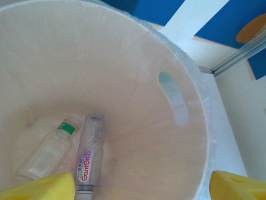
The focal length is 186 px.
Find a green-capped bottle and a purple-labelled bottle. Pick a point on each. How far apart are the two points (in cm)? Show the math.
Green-capped bottle: pixel (46, 154), depth ≈ 37.2 cm
Purple-labelled bottle: pixel (89, 159), depth ≈ 39.0 cm
Gap across the image ≈ 8.3 cm
Depth gap = 39.0 − 37.2 = 1.8 cm
Total distance = √(gap across the image² + depth gap²) = √(8.3² + 1.8²) = 8.5 cm
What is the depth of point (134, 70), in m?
0.31
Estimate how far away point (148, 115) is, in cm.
33.6
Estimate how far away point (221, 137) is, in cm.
69.4
